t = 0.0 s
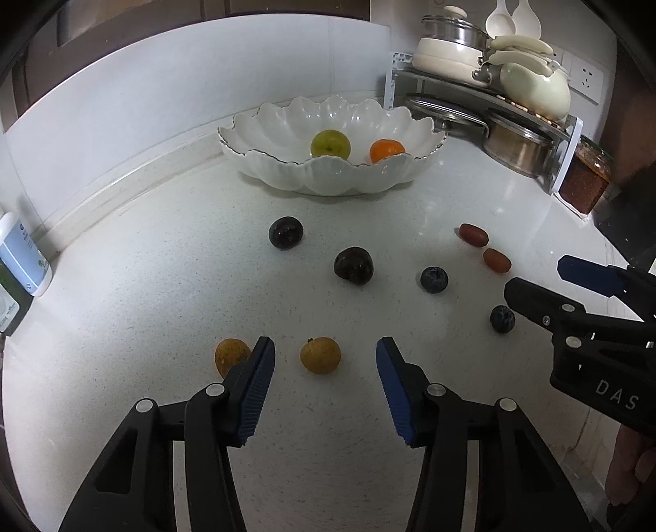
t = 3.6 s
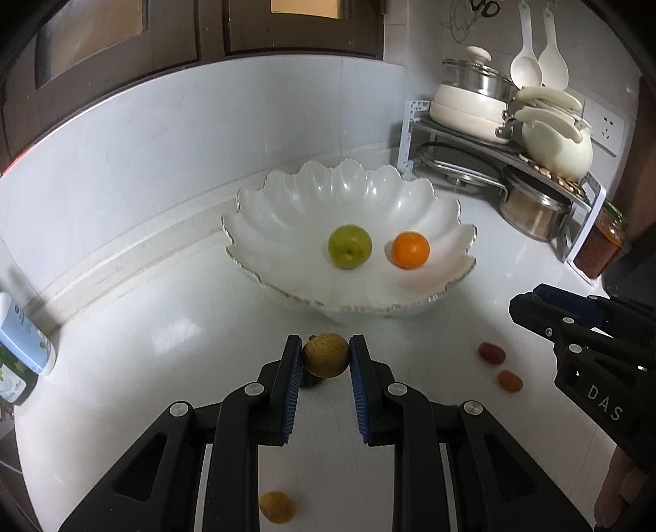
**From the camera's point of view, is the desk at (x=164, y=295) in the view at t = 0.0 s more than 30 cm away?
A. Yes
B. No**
B

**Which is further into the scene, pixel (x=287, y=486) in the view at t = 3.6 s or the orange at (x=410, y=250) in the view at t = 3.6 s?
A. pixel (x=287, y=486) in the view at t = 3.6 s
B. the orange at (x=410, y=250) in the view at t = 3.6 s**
B

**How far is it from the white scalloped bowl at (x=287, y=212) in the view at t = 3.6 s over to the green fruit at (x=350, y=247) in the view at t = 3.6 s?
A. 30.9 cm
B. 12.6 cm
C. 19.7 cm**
B

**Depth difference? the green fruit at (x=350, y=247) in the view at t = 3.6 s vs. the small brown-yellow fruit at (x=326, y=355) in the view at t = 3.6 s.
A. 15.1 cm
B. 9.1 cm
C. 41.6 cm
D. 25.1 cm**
A

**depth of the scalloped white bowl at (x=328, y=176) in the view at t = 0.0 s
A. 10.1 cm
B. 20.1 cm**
B

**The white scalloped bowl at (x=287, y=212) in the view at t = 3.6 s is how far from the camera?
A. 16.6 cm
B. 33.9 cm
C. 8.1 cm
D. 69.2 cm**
B

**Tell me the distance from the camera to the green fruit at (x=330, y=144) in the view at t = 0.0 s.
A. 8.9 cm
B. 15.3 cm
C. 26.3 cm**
C

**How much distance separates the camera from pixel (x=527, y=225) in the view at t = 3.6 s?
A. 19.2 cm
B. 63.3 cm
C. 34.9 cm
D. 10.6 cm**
C

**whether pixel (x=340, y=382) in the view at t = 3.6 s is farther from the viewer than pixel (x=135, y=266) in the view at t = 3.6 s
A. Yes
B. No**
B

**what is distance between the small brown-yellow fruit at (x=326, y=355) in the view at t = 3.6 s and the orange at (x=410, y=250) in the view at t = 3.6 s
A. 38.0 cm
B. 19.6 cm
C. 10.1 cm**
B

